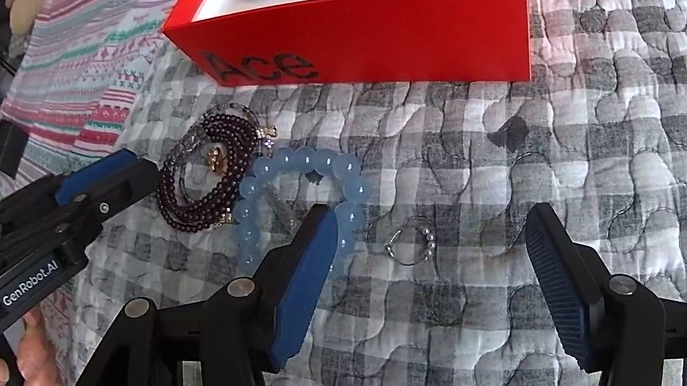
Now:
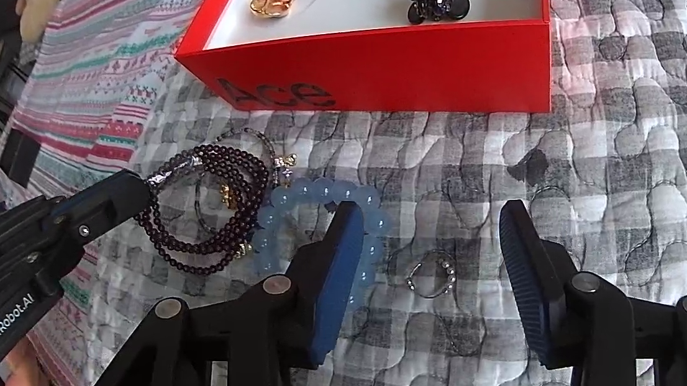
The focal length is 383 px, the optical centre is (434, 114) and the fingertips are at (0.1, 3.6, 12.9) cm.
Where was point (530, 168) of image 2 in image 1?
[510, 134]
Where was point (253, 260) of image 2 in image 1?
[234, 232]
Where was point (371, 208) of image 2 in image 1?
[352, 176]
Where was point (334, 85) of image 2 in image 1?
[318, 55]
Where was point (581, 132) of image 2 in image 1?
[561, 100]
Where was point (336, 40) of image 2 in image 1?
[320, 5]
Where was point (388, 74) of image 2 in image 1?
[370, 42]
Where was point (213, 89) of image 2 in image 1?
[199, 65]
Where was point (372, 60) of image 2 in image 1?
[354, 25]
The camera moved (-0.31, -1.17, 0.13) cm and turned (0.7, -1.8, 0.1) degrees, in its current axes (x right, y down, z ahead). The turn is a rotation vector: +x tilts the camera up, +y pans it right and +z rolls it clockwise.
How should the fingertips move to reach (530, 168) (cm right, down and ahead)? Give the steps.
Match in image 1: (510, 134)
Lens distortion: small
Corrected for the turn = (510, 134) rotated by (-0.7, 1.8, -0.1) degrees = (523, 139)
Parallax in y = 139 - 168 = -29 px
Pixels from centre = 139 - 114 = 25 px
Depth = (focal length × move down - pixels from centre × move ahead) / parallax = (383 × (-1.17) - 25 × 0.13) / (-29) = (-448.11 - 3.25) / (-29) = -451.36 / (-29) = 15.6 cm
Right of the camera = (x - centre x) × depth / focal length = (530 - 434) × 15.6 / 383 = 3.9 cm
Down from the camera = (y - centre y) × depth / focal length = (168 - 114) × 15.6 / 383 = 2.2 cm
From the fingertips = (right, down, depth) - fingertips = (3.9, 2.2, 15.6) - (0.1, 3.6, 12.9) = (3.8, -1.4, 2.7) cm
Would the fingertips close on that exact spot? no
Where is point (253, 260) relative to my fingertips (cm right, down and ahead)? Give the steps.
Match in image 1: (234, 232)
Lens distortion: too large to triangulate
Estimated depth ≈ 15.9 cm
Right of the camera ≈ -8.7 cm
Down from the camera ≈ 7.1 cm
From the fingertips = (right, down, depth) - fingertips = (-8.7, 7.1, 15.9) - (0.1, 3.6, 12.9) = (-8.8, 3.5, 3.0) cm
Would the fingertips close on that exact spot? no
